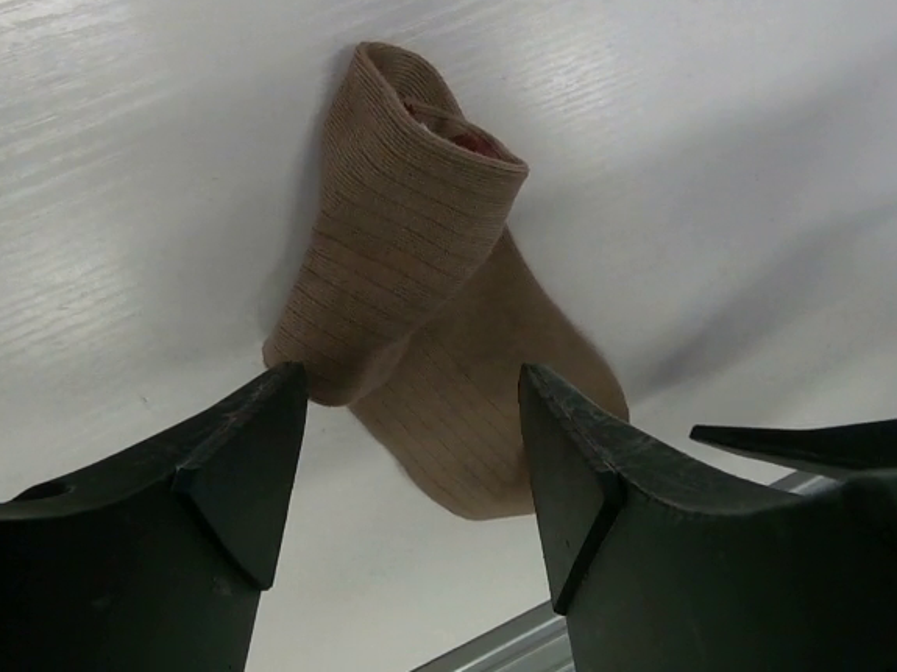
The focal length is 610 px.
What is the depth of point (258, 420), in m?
0.109
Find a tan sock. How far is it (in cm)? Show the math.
Location: (415, 317)
Endpoints: (316, 400), (504, 222)
Span in pixels = √((504 - 316)² + (400 - 222)²) = 259 px
Physical span ≈ 6.9 cm
Distance from the camera = focal length × physical span / span in pixels = 610 × 6.9 / 259 = 16.3 cm
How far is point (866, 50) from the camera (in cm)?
20.6
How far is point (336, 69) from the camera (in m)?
0.153
